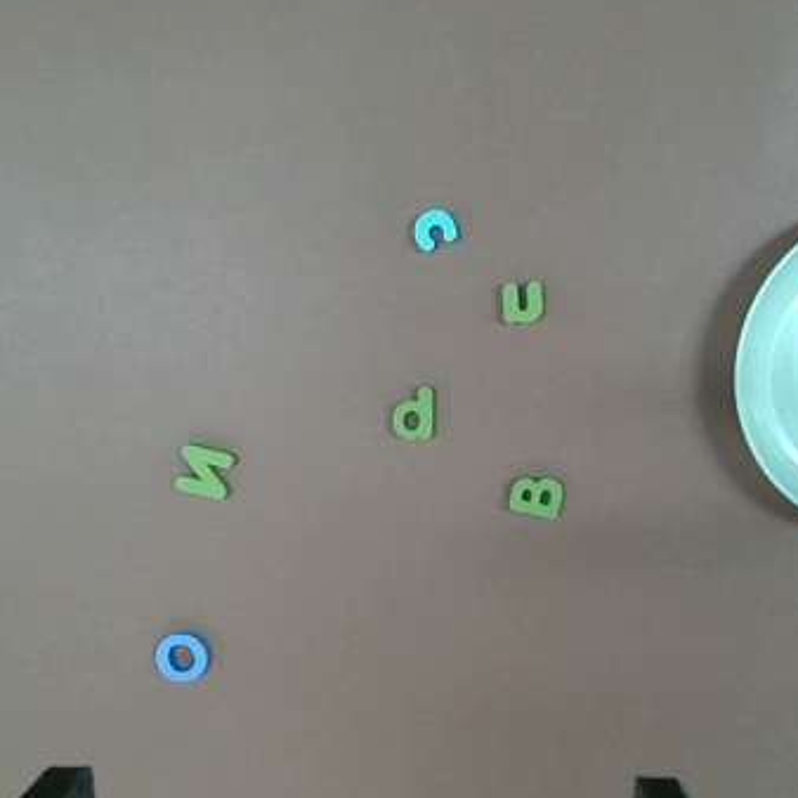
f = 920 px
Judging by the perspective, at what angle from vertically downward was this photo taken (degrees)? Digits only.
4
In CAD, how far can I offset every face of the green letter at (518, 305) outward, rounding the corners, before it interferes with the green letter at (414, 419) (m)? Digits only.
0.061
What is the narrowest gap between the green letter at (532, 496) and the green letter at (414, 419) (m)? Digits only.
0.060
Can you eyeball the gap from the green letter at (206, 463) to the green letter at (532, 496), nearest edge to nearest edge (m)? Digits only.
0.172
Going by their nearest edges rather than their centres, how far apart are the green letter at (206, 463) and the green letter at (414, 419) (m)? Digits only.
0.101
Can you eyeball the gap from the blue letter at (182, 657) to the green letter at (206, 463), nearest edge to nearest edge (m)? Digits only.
0.088
